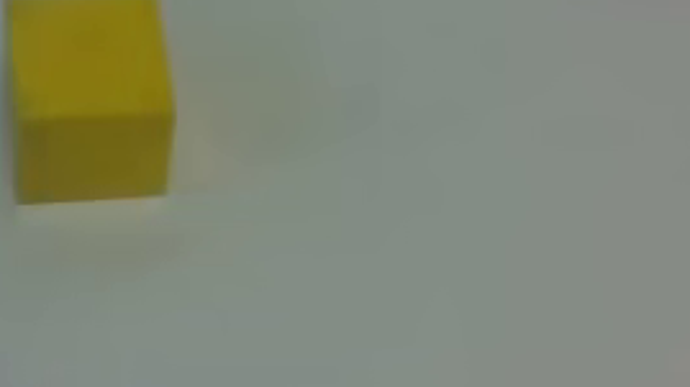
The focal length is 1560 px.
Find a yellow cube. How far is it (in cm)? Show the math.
Pixel: (93, 116)
Edges: (12, 100), (171, 92)
Size in pixels = sqrt((171 - 12)^2 + (100 - 92)^2) = 159 px
True size ≈ 3.8 cm
Distance = focal length * true size / size in pixels = 1560 * 3.8 / 159 = 37.3 cm
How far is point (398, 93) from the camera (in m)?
0.425
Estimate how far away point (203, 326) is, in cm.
38.3
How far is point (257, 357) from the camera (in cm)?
37.9
